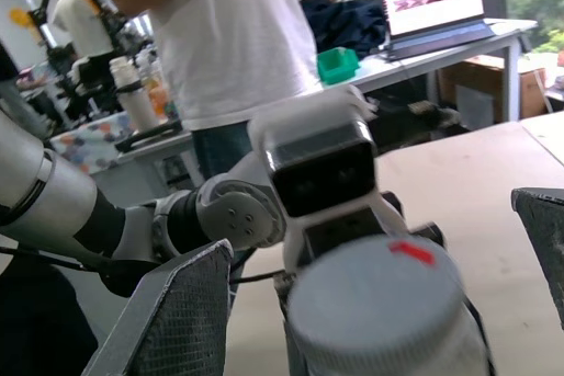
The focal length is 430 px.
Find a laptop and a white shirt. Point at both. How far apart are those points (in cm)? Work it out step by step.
Laptop: pixel (433, 8), depth ≈ 138.9 cm
White shirt: pixel (234, 38), depth ≈ 93.2 cm
Offset in the image plane ≈ 61.0 cm
Depth offset = 138.9 - 93.2 = 45.7 cm
Total distance = √(offset in the image plane² + depth offset²) = √(61.0² + 45.7²) = 76.2 cm
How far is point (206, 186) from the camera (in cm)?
30.7
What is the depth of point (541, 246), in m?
0.09
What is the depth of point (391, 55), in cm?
134.7
